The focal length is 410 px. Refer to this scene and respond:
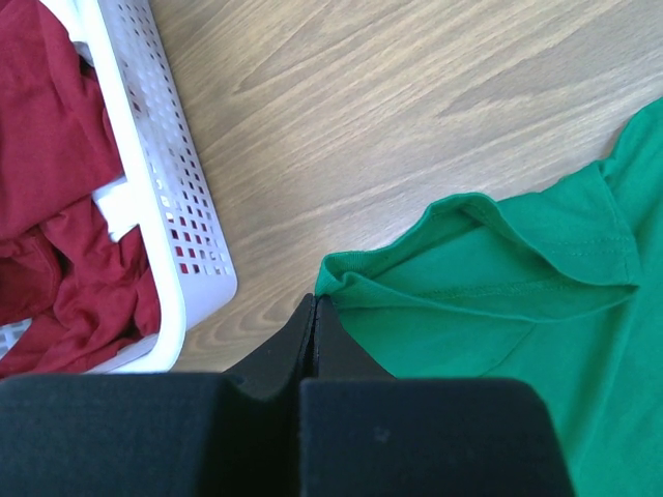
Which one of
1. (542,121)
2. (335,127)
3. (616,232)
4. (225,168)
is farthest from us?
(225,168)

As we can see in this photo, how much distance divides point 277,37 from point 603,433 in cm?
32.1

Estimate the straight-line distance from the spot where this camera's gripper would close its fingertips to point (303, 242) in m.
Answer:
0.14

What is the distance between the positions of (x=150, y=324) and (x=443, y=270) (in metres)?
0.22

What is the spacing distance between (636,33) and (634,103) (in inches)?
1.38

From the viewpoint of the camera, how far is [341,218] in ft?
0.90

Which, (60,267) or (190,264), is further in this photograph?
(60,267)

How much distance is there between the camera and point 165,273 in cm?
20.1

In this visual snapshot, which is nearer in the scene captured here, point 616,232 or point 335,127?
point 616,232

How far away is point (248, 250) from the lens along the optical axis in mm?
306

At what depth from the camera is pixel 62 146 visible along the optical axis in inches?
9.78

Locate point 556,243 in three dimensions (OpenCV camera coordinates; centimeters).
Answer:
(11.5, -0.5, 20.9)

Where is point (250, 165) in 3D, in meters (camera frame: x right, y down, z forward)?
(-0.063, -0.066, 0.304)

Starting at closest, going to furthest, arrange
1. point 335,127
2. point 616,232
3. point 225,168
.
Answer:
point 616,232
point 335,127
point 225,168

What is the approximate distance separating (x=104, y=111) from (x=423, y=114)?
0.617 ft

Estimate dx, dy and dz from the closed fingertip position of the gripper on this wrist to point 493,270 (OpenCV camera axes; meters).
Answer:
(0.093, -0.009, 0.071)

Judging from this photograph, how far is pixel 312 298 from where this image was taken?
142 millimetres

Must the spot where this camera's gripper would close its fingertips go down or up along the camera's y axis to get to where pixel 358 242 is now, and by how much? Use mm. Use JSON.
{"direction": "up", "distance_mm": 26}

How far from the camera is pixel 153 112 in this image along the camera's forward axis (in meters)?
0.27

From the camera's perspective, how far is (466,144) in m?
0.24

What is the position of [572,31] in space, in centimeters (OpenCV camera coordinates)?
(12.9, -12.0, 21.8)

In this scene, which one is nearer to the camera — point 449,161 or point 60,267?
point 449,161

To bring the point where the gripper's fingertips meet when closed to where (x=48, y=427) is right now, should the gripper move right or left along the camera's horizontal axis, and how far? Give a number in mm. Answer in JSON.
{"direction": "left", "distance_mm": 16}

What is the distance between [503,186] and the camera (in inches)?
9.18

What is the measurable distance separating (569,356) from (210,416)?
0.23 meters

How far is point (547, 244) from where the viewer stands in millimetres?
209

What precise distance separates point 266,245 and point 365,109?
0.388 ft
